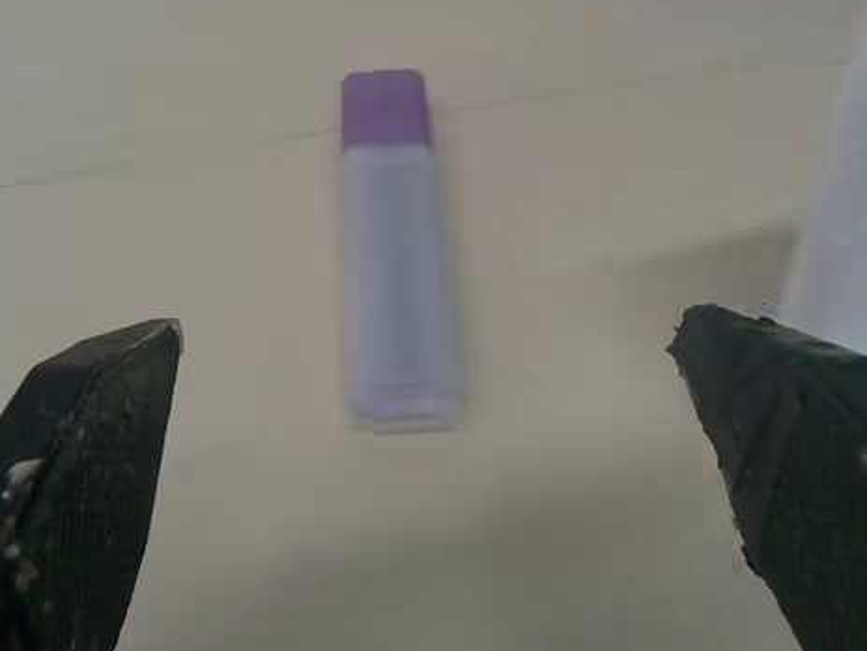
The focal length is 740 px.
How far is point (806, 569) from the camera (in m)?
0.073
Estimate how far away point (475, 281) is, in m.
0.196
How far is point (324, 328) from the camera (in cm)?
18.7
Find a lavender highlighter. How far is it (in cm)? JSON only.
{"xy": [393, 255], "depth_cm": 19.3}
